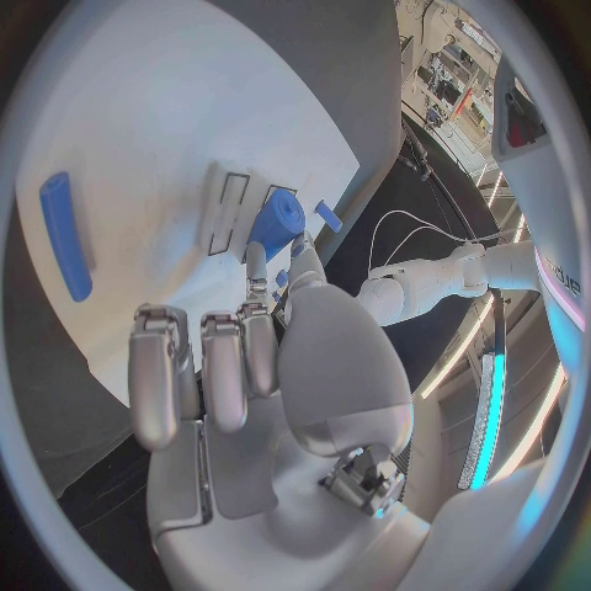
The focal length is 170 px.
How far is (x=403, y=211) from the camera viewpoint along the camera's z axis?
56.6 cm

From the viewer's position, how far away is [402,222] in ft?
1.943

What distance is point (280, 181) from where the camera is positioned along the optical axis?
143mm

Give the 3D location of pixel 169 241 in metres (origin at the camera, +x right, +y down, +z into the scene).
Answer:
(-0.082, -0.029, 0.094)

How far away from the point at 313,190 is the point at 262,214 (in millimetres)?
109

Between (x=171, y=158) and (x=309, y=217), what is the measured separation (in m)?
0.205

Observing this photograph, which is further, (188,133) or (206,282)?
(206,282)

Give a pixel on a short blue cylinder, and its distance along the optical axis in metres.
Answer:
(276, 222), 0.119 metres

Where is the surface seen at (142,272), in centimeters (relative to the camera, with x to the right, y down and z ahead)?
(-10.2, -1.2, 8.8)

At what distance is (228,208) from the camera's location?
0.106 m

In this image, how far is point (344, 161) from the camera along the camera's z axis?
0.697 ft

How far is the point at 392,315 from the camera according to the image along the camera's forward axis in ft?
1.048

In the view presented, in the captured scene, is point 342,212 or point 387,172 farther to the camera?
point 387,172

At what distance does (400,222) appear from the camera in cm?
59.5

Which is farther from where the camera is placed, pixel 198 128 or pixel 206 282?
pixel 206 282

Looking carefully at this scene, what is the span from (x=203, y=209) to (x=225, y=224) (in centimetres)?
1.9

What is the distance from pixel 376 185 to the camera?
0.515 meters

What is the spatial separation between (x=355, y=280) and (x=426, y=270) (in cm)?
45.2

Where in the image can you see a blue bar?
(64,235)
